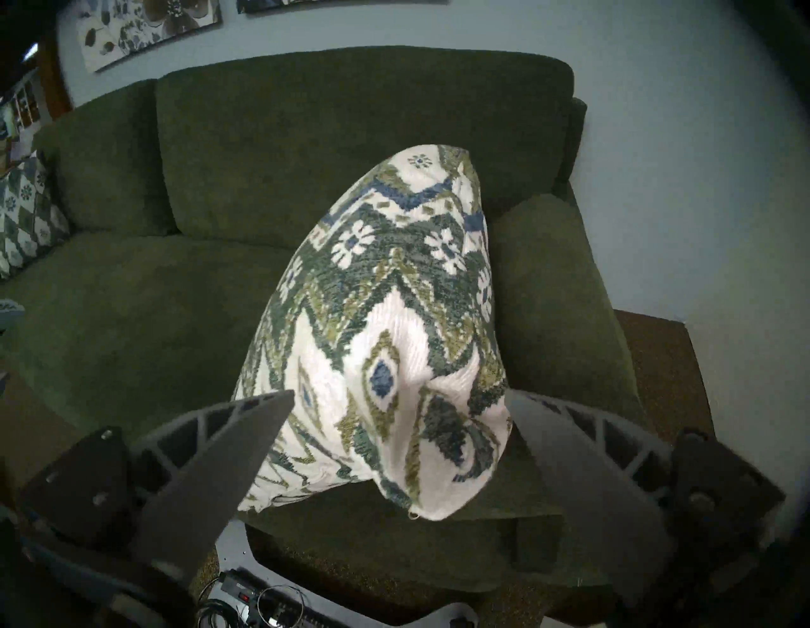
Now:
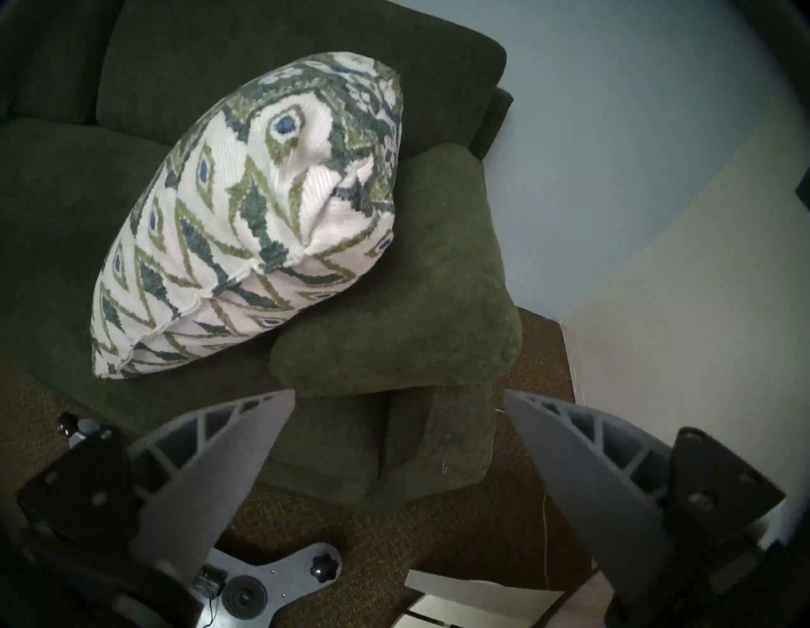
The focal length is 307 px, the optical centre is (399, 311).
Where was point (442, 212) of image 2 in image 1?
[549, 315]
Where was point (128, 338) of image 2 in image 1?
[264, 490]
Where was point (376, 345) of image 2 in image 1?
[502, 493]
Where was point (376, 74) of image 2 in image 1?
[446, 174]
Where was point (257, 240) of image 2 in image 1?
[376, 472]
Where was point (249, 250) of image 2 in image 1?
[370, 477]
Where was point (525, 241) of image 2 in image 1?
[631, 247]
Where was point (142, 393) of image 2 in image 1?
[283, 516]
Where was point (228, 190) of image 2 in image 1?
[337, 426]
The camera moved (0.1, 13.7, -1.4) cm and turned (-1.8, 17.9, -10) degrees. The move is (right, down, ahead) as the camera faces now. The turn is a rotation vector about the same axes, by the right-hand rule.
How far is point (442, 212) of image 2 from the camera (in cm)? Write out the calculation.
Same point in image 1: (549, 315)
Lens distortion: small
Without the rotation = (549, 315) rotated by (1.8, -17.9, 10) degrees = (441, 321)
Shift in y = 321 − 212 = 109 px
Pixels from centre = 321 − 311 = 10 px
Depth = (focal length × move down − pixels from centre × move ahead) / shift = (307 × 13.7 − 10 × (-1.4)) / 109 = (4205.9 − (-14)) / 109 = 4219.9 / 109 = 38.7 cm
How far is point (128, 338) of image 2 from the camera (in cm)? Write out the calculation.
Same point in image 1: (264, 490)
Lens distortion: too large to triangulate
Depth by eye ≈ 28.0 cm
